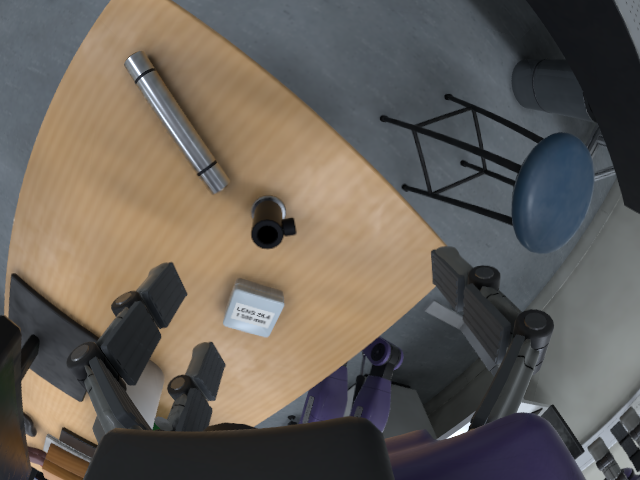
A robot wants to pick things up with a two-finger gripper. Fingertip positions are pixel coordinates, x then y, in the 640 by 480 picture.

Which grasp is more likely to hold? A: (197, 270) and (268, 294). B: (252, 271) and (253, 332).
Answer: B

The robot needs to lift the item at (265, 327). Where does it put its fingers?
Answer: [[219, 295], [285, 314]]

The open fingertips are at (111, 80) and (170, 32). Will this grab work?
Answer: No

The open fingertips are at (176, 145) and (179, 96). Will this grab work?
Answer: No

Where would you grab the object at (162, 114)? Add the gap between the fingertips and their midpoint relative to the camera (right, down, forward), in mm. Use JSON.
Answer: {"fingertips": [[159, 135], [197, 106]], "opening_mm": 42, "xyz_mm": [-117, -98, 212]}

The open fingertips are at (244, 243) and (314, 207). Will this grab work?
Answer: Yes

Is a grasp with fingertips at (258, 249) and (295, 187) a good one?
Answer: Yes

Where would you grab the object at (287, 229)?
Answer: [[263, 251], [277, 183]]

